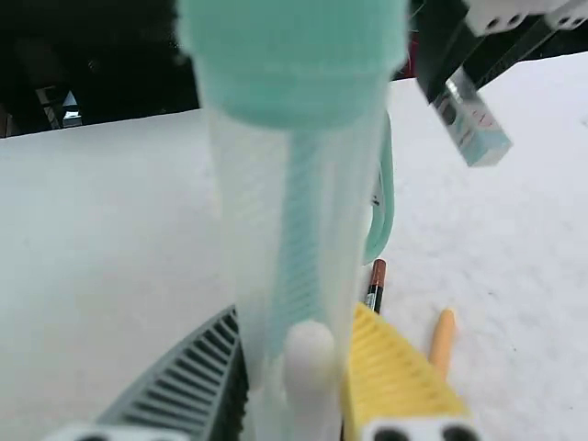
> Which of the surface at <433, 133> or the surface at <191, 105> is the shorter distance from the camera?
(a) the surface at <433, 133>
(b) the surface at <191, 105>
(a) the surface at <433, 133>
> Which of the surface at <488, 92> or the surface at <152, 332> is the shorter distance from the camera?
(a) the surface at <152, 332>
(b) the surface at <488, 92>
(a) the surface at <152, 332>
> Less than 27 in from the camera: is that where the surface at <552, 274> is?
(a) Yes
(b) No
(a) Yes
